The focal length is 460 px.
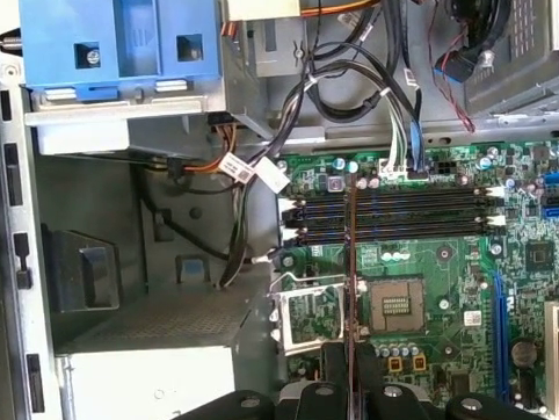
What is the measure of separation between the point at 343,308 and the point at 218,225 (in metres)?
0.114

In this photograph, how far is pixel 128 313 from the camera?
0.947 feet

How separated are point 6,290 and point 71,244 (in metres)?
0.032

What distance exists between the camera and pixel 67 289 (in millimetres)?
217

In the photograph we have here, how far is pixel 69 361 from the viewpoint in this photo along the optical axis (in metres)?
0.220

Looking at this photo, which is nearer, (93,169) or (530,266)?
(93,169)

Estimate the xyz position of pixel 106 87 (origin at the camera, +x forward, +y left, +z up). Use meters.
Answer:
(0.202, 0.074, 0.052)

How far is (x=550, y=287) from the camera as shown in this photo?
32.9 centimetres

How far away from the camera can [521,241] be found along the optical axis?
0.328 meters

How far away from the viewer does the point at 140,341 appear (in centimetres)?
22.8

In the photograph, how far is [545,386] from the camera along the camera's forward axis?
33.2 cm

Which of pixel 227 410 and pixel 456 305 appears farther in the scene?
pixel 456 305

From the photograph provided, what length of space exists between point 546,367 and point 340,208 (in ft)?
0.654

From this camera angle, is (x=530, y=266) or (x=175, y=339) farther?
(x=530, y=266)

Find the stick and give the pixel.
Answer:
(353,280)

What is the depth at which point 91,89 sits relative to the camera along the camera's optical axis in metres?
0.202

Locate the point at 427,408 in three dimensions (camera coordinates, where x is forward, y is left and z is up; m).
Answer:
(0.106, -0.035, -0.048)

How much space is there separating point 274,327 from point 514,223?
0.194 metres
